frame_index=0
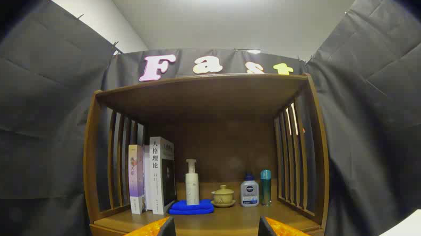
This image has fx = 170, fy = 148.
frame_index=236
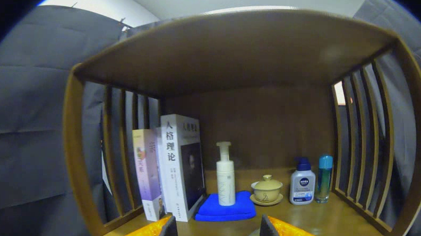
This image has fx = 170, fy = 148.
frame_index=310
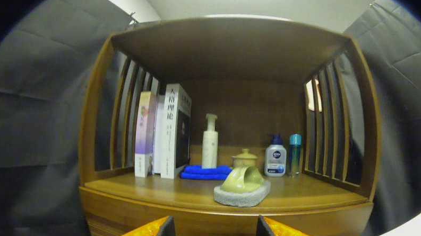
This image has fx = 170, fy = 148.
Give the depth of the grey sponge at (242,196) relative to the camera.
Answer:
215 millimeters
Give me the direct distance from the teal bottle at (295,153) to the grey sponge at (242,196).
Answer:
316 millimeters
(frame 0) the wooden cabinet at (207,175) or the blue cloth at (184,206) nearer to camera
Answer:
The blue cloth
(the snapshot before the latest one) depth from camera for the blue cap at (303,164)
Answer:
362 millimeters
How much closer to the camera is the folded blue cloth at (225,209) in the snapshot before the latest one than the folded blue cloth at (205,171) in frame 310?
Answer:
73 millimeters
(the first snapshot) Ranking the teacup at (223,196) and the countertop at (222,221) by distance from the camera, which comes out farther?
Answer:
The teacup
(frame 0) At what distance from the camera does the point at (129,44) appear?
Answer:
2638 millimeters
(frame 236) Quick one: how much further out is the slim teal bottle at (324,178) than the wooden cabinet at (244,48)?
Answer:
55 millimeters
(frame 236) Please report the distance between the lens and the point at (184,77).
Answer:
401 millimeters
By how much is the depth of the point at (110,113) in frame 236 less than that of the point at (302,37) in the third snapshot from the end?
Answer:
2204 millimeters
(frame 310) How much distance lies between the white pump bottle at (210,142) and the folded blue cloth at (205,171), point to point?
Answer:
102 millimeters
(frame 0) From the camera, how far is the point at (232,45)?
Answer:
3154 millimeters
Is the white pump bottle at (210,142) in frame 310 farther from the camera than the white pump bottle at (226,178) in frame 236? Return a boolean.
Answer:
True
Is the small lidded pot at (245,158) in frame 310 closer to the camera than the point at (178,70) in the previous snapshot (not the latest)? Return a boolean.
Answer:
False
